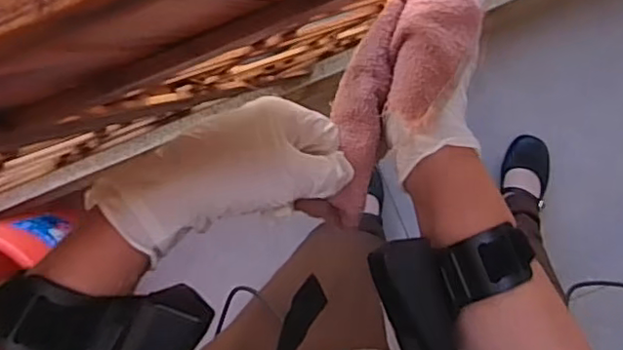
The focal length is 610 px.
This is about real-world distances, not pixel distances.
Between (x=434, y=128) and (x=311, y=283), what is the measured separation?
9.33 inches

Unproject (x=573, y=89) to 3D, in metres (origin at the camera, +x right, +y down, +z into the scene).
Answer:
(0.553, -0.180, 1.207)

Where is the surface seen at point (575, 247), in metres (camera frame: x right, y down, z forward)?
(0.570, 0.158, 1.259)

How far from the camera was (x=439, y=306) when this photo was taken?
0.347m

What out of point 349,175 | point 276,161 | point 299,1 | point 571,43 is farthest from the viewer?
point 571,43

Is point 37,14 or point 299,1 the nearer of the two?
point 37,14

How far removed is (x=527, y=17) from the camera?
1.169 meters

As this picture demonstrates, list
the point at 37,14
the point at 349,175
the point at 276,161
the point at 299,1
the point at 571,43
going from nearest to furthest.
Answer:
the point at 37,14 < the point at 299,1 < the point at 276,161 < the point at 349,175 < the point at 571,43

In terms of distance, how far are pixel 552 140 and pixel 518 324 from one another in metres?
1.002

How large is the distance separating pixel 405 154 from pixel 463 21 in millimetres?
96

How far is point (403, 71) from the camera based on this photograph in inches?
14.76

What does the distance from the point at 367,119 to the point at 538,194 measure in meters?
0.850

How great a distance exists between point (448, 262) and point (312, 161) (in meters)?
0.099

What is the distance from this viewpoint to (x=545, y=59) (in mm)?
1208

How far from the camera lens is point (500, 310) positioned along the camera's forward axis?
34.6 centimetres

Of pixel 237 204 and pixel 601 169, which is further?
pixel 601 169

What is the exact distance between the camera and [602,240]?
1.240 metres

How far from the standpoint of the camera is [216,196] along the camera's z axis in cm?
33.6

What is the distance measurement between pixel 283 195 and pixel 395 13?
0.144 metres

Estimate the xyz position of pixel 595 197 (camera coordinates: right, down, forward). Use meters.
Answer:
(0.607, 0.051, 1.234)

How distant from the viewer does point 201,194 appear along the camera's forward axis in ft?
1.103

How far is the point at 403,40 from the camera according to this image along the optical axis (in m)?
0.380

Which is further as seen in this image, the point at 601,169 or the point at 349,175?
the point at 601,169
